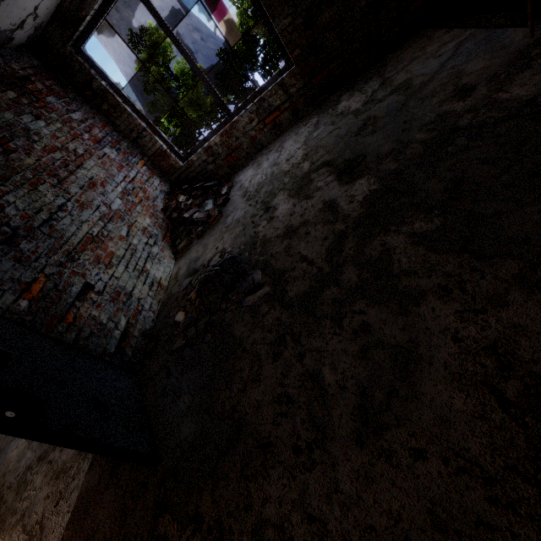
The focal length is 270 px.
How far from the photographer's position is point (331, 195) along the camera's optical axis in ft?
8.85

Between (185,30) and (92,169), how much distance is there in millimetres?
86007

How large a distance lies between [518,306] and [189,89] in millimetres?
22684

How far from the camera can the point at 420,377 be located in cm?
128

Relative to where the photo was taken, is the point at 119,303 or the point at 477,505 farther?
the point at 119,303

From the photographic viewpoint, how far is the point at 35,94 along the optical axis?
11.8ft

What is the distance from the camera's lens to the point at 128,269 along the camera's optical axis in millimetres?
3492

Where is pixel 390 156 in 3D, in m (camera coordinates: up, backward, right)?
(1.05, -2.49, 1.11)

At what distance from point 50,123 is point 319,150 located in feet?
11.7

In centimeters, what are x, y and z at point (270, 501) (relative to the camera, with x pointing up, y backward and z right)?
(-115, -135, 0)

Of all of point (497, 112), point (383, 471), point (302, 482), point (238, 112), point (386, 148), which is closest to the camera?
point (383, 471)

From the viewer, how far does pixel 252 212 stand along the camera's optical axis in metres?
3.63

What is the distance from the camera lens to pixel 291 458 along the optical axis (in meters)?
1.42

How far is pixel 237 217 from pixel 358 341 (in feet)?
8.92

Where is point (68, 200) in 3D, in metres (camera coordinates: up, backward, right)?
(0.84, -3.24, -2.41)

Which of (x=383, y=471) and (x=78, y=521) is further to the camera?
(x=78, y=521)

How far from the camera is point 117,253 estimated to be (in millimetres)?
3471

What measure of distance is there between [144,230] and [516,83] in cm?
436

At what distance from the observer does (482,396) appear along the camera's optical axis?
1105 mm

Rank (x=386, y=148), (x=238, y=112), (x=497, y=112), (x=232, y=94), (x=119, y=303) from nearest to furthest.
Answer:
(x=497, y=112)
(x=386, y=148)
(x=119, y=303)
(x=238, y=112)
(x=232, y=94)

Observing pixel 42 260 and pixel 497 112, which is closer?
pixel 497 112

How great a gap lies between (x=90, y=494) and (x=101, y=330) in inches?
54.6

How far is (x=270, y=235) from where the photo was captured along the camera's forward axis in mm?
2971
